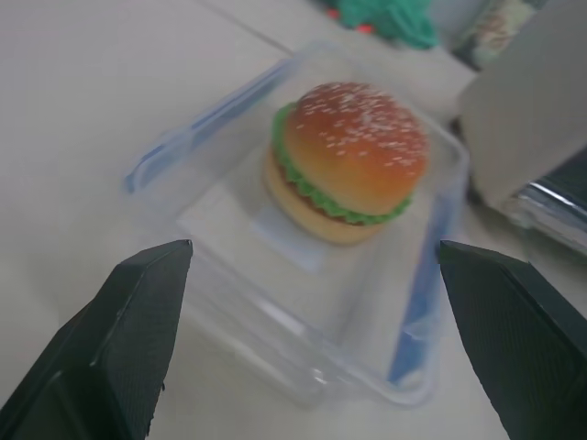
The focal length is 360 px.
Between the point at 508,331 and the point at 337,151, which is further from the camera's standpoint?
the point at 337,151

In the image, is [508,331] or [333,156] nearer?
[508,331]

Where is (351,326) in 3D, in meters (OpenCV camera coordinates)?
(0.030, 0.054, 0.184)

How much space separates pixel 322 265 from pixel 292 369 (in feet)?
0.205

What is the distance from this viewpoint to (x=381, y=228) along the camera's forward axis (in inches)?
8.46

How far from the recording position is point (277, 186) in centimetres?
20.2

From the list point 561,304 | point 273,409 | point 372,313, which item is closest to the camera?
point 561,304

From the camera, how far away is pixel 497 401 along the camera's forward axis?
72mm

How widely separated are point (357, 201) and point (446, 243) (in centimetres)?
9.4

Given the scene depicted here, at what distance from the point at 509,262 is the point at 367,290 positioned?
12.9 cm

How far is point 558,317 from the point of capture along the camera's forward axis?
6.1 cm

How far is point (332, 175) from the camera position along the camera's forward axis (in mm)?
187

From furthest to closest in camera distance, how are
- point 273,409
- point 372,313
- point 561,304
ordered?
1. point 372,313
2. point 273,409
3. point 561,304

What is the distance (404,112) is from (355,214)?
74mm

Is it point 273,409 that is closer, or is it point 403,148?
point 273,409

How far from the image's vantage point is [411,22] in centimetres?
47.6

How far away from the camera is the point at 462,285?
0.088 meters

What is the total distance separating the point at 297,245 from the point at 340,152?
5.5 centimetres

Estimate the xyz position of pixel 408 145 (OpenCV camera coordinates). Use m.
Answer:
(0.064, -0.042, 0.200)

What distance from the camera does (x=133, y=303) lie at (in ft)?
0.217

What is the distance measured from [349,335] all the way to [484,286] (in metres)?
0.111

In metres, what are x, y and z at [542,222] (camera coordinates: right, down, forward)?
(0.179, 0.001, 0.257)

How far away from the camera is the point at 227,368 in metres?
0.142
